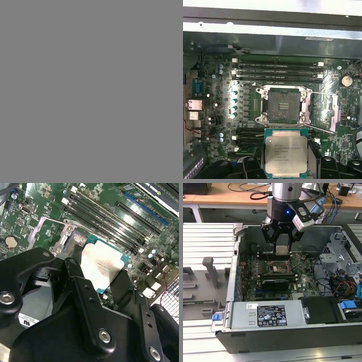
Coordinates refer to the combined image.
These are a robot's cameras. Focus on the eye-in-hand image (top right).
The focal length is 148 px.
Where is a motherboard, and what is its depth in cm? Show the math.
Location: (214, 74)
Opposite edges: (201, 109), (359, 111)
Apparent span = sqrt((359 - 201)^2 + (111 - 109)^2) = 158 px
Physical span ≈ 28.5 cm
Depth = focal length * physical span / apparent span = 148 * 28.5 / 158 = 26.7 cm
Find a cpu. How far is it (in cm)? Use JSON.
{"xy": [285, 154], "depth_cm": 14.4}
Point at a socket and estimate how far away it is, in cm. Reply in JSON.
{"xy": [283, 106], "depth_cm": 27.3}
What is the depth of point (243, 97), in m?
0.267
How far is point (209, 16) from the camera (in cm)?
11.5
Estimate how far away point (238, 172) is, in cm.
9.7
